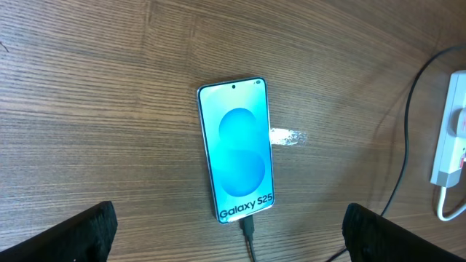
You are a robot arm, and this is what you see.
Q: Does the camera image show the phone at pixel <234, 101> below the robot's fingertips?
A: No.
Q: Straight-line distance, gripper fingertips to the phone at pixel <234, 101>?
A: Approximately 5.5 in.
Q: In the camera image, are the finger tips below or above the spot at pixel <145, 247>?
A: Above.
